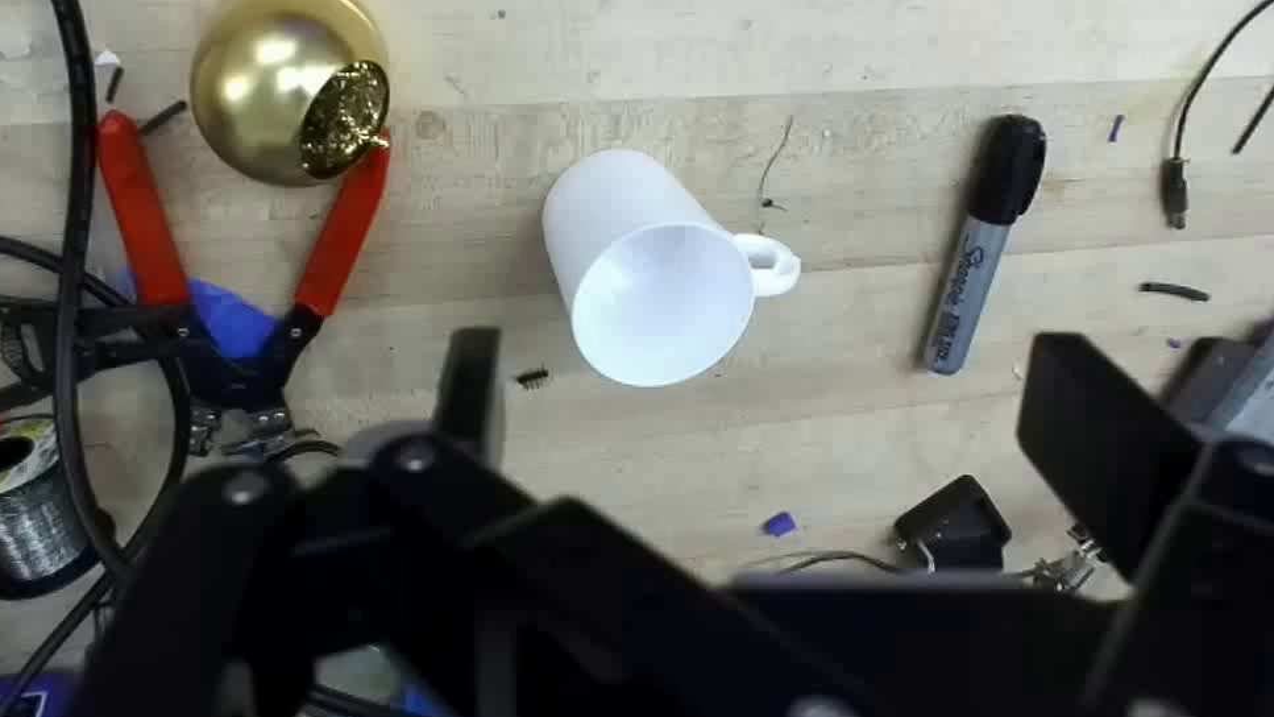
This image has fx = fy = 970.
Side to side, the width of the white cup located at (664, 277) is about 9.8 cm.
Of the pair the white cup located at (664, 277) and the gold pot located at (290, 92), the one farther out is the white cup.
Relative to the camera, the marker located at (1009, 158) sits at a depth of 45.1 cm.
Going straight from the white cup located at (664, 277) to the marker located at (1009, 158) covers 19.7 cm.
